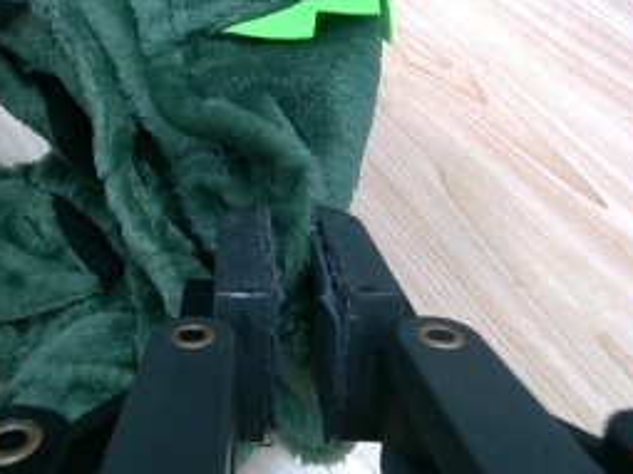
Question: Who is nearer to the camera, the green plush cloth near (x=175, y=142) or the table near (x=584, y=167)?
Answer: green plush cloth

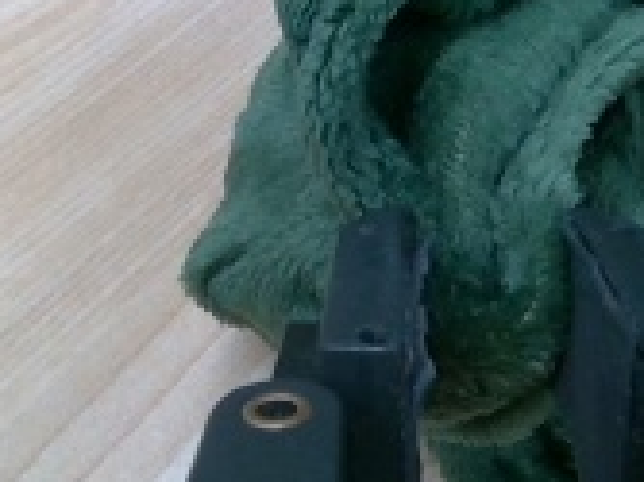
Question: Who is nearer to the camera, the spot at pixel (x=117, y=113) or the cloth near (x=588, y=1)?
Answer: cloth near (x=588, y=1)

